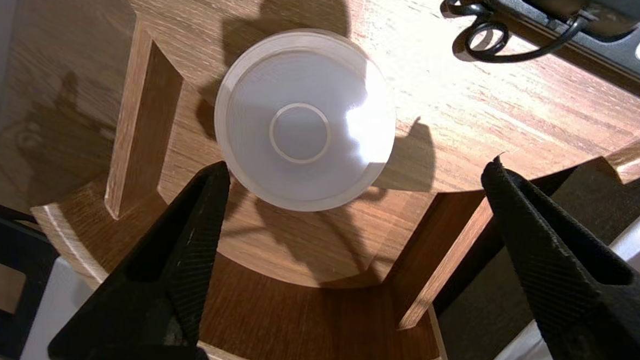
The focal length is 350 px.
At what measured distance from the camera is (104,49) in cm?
87.9

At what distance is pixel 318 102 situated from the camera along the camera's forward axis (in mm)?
142

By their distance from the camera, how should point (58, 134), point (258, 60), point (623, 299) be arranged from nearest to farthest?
point (623, 299)
point (258, 60)
point (58, 134)

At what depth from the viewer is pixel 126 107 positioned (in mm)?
260

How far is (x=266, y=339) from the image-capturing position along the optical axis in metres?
0.306

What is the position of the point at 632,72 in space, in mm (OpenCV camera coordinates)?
(140, -48, 157)

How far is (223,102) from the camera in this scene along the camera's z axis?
0.148 meters

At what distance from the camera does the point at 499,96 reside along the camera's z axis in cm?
18.8

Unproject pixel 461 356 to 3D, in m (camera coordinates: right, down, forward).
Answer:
(0.293, 0.367, 0.733)

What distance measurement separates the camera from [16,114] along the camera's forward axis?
959 millimetres

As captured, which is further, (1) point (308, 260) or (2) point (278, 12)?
(1) point (308, 260)

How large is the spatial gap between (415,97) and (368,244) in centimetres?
18.8

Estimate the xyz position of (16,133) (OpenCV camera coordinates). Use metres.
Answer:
(-0.861, -0.133, 0.978)

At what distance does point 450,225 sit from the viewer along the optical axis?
28.1 cm

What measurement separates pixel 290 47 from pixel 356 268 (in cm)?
26.8

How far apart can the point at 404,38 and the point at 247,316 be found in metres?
0.265

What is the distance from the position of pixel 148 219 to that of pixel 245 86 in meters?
0.233

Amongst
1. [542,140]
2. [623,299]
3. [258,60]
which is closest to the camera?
[623,299]

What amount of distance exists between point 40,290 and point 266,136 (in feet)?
1.290

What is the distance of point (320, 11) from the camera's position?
182 mm

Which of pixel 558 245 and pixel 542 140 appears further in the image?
pixel 542 140

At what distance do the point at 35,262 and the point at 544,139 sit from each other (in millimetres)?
482

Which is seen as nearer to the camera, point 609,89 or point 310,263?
point 609,89
